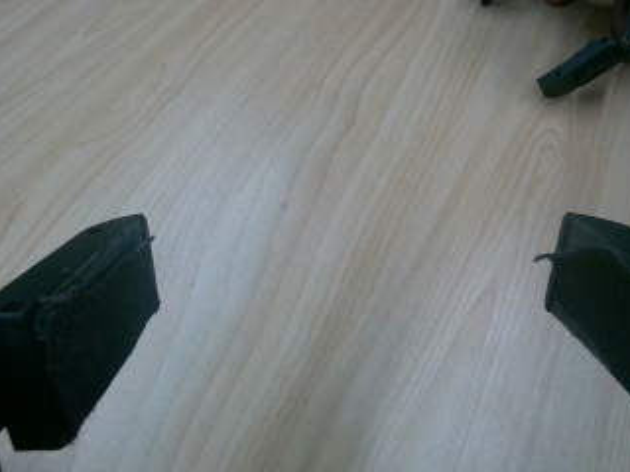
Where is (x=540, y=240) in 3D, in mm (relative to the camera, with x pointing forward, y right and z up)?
(225, 120, -3)

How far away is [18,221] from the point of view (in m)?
0.219

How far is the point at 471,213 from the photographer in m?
0.231

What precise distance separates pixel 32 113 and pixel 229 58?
0.122m

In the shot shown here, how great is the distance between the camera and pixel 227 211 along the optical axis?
8.89 inches

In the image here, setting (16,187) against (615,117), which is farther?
(615,117)

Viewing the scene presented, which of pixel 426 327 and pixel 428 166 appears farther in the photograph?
pixel 428 166

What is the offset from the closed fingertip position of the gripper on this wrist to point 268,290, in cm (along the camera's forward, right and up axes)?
(9.6, -3.3, -2.4)

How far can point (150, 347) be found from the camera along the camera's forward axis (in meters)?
0.192

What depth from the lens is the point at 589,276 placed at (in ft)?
0.257

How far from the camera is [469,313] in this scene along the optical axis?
8.08 inches

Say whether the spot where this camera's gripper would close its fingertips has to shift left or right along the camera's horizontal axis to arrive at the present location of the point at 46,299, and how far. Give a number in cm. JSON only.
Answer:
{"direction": "left", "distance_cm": 4.9}

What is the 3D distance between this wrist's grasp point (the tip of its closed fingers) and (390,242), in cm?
11.3

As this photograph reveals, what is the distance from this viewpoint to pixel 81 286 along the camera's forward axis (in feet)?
0.219

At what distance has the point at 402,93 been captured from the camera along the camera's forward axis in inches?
10.63

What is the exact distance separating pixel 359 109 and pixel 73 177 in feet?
0.550

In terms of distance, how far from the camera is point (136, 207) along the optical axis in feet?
0.739

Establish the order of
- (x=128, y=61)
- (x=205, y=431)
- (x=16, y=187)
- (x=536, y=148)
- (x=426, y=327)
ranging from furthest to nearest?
1. (x=128, y=61)
2. (x=536, y=148)
3. (x=16, y=187)
4. (x=426, y=327)
5. (x=205, y=431)

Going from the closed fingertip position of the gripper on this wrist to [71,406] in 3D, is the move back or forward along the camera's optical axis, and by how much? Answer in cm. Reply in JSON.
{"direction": "back", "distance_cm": 4.8}

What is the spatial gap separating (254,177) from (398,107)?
0.102 meters

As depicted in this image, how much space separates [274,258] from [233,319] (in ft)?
0.119

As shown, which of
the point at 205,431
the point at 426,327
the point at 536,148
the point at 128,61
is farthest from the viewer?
the point at 128,61

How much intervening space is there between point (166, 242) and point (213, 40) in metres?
0.152

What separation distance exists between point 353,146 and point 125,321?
0.629 feet

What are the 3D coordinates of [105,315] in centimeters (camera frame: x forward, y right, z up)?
(7.3, -3.6, -1.4)

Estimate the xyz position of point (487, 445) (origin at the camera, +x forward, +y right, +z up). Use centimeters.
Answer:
(17.9, 7.3, -8.9)

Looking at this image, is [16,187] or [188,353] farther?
[16,187]
